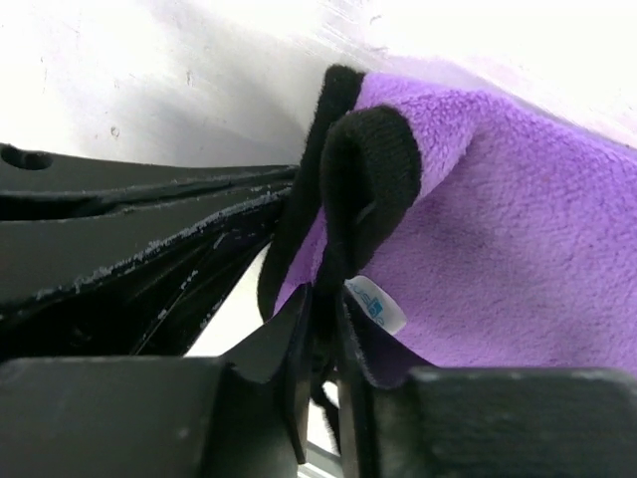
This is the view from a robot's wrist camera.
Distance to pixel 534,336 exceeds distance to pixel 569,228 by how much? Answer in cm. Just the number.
2.2
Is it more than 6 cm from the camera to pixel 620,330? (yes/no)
Yes
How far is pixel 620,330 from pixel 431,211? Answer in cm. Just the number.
6.7
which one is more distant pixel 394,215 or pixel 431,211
pixel 431,211
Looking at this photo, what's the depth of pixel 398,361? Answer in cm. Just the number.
7.7
